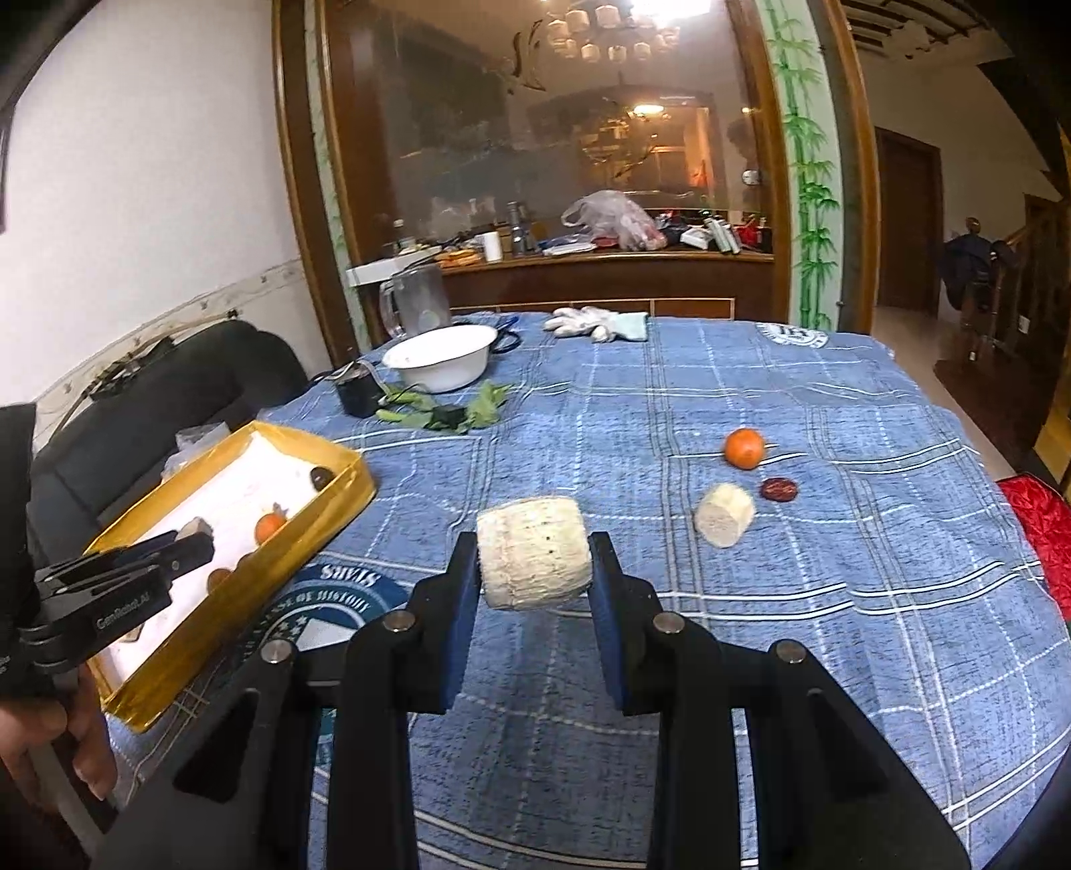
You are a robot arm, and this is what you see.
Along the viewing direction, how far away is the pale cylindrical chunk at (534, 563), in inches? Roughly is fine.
4 inches.
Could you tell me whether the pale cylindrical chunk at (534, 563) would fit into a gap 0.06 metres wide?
Yes.
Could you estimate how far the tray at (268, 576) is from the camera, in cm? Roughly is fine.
25 centimetres.
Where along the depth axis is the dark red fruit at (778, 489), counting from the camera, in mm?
268 millimetres.
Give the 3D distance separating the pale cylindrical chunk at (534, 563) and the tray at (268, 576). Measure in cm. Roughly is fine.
25 centimetres.
